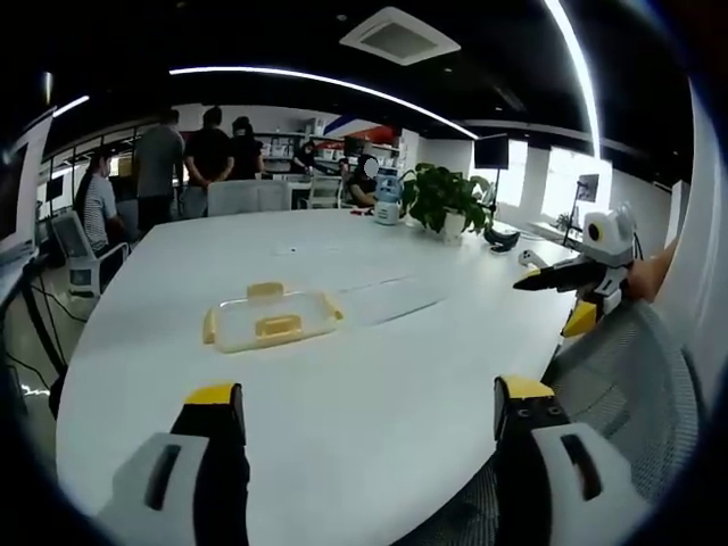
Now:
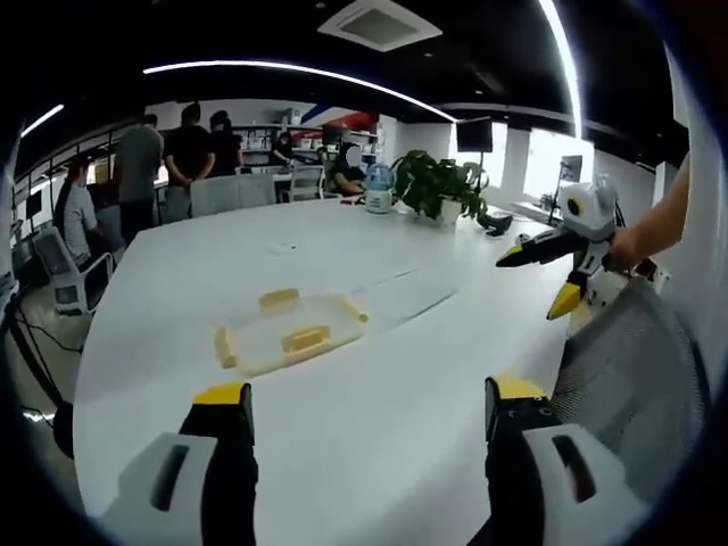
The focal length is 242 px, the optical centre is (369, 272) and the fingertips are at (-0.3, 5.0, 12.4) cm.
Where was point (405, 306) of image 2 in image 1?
[385, 308]
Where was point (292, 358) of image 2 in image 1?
[264, 342]
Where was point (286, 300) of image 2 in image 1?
[271, 293]
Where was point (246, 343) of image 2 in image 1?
[227, 324]
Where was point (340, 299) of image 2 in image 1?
[320, 296]
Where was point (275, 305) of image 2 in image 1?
[261, 296]
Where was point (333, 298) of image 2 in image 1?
[314, 295]
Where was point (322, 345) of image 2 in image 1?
[293, 333]
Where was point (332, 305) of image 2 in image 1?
[312, 301]
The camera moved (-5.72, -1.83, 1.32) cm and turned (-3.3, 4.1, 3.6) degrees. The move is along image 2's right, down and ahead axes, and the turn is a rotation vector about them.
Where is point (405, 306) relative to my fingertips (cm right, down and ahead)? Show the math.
Same point in image 1: (385, 308)
Lens distortion: small
With the camera's turn undone = (385, 308) rotated by (3.3, -4.1, -3.6) degrees = (369, 293)
Disparity in x = 369 - 405 = -36 px
Pixels from centre = 369 - 369 = 0 px
Depth = (focal length * move right - pixels from centre * move ahead) / disparity = (242 * (-5.72) - 0 * 1.32) / (-36) = (-1384.24 - 0) / (-36) = -1384.24 / (-36) = 38.5 cm
Right of the camera ~ 5.8 cm
Down from the camera ~ 5.5 cm
From the fingertips = (right, down, depth) - fingertips = (5.8, 5.5, 38.5) - (-0.3, 5.0, 12.4) = (6.1, 0.5, 26.1) cm
Between the fingers? no
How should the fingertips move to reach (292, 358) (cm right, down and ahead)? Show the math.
Same point in image 1: (264, 342)
Lens distortion: too large to triangulate
Depth ~ 25.2 cm
Right of the camera ~ -8.7 cm
Down from the camera ~ 9.8 cm
From the fingertips = (right, down, depth) - fingertips = (-8.7, 9.8, 25.2) - (-0.3, 5.0, 12.4) = (-8.4, 4.8, 12.8) cm
Between the fingers? no
